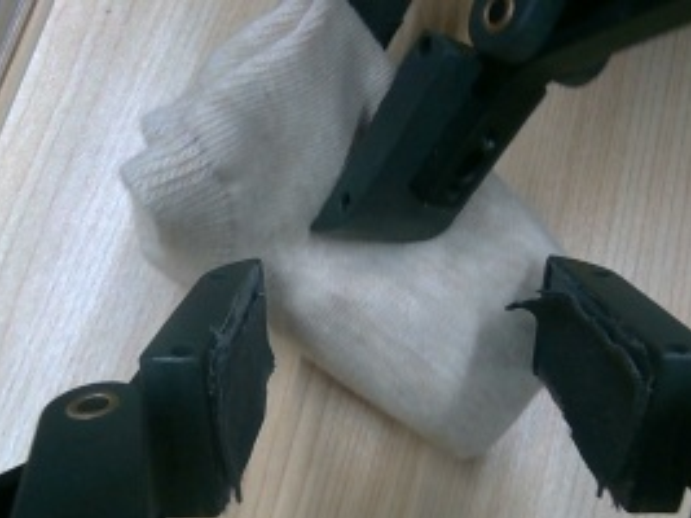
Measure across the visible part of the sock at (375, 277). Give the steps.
Actual size ~ 7.7 cm
Endpoints: (200, 76), (509, 429)
Size in pixels = sqrt((509 - 200)**2 + (429 - 76)**2) = 469 px
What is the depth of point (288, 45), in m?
0.089
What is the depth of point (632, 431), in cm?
7.4
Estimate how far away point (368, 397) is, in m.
0.112
